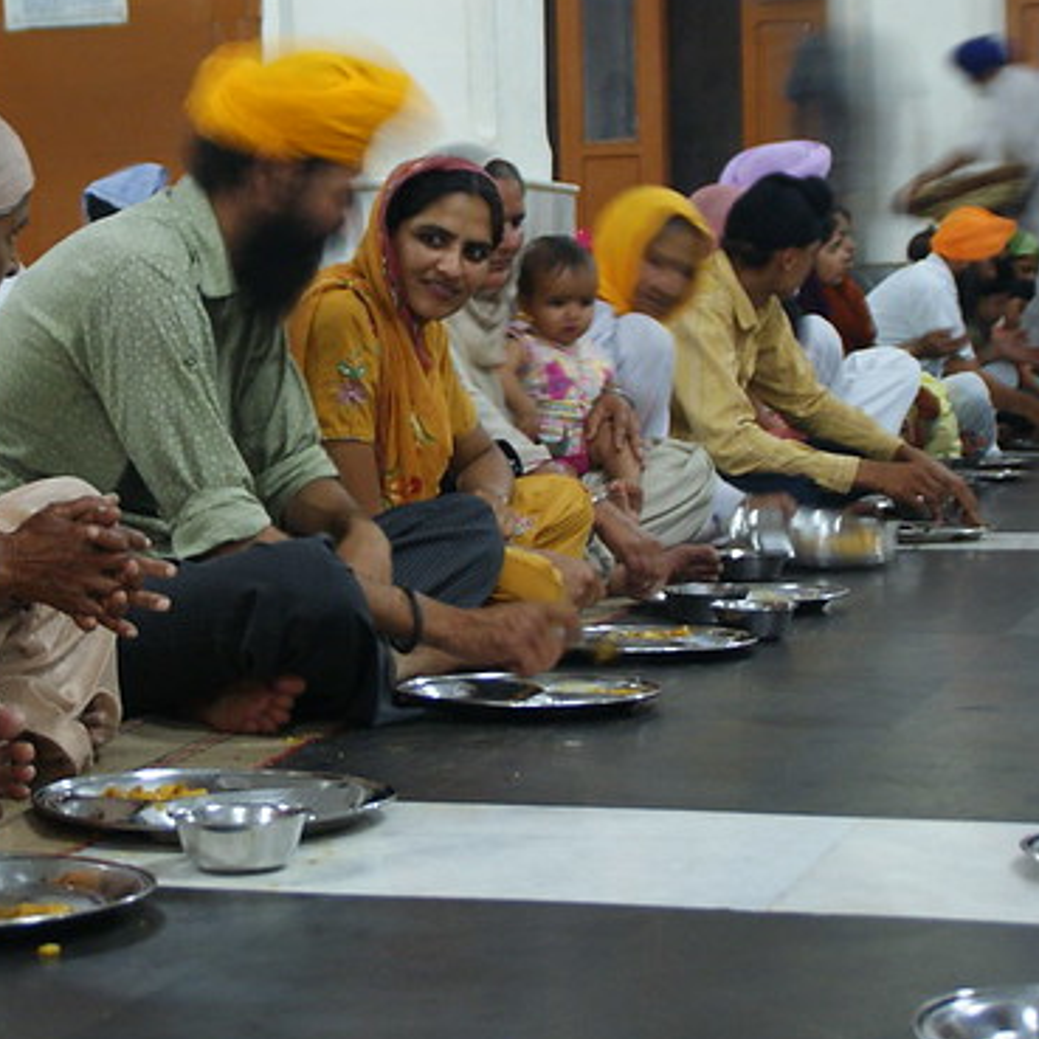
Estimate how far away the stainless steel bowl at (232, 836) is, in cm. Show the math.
Edges: (175, 824), (305, 824)
Real span ≈ 12.8 cm
Apparent span = 305 − 175 = 130 px
Focal length ≈ 2490 px
Distance from the camera = focal length × real span ÷ apparent span = 2490 × 12.8 ÷ 130 = 245.2 cm
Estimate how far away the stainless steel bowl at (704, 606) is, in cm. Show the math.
Edges: (654, 598), (742, 598)
Real span ≈ 15.5 cm
Apparent span = 742 − 654 = 88 px
Distance from the camera = focal length × real span ÷ apparent span = 2490 × 15.5 ÷ 88 = 438.6 cm
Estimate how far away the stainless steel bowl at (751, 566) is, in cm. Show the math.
Edges: (720, 563), (784, 565)
Real span ≈ 13.2 cm
Apparent span = √((784 − 720)² + (565 − 563)²) = 64 px
Distance from the camera = focal length × real span ÷ apparent span = 2490 × 13.2 ÷ 64 = 513.6 cm
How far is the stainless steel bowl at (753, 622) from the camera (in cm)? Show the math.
Edges: (713, 612), (792, 619)
Real span ≈ 13.4 cm
Apparent span = √((792 − 713)² + (619 − 612)²) = 79 px
Distance from the camera = focal length × real span ÷ apparent span = 2490 × 13.4 ÷ 79 = 422.4 cm
